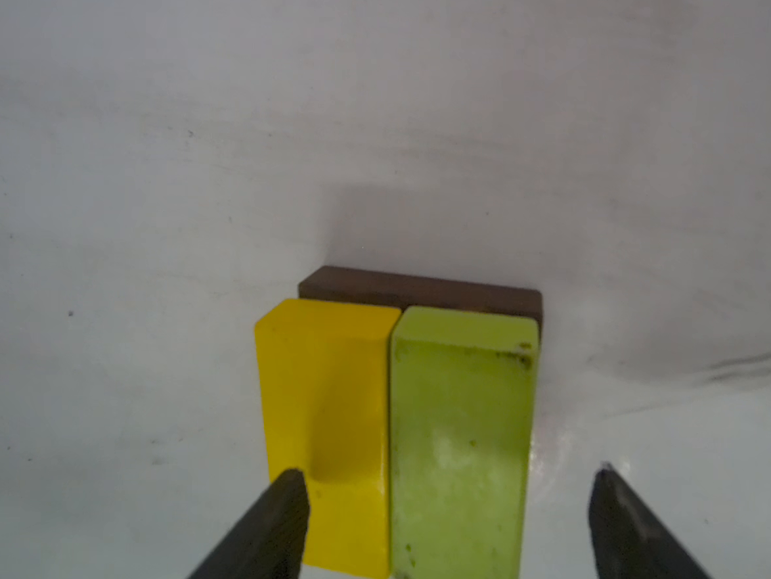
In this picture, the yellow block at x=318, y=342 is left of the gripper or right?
left
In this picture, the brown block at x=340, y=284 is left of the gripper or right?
left
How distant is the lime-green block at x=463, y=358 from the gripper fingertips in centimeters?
3.0
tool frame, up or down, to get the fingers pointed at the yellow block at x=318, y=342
up
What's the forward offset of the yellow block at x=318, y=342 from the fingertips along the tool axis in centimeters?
1.5
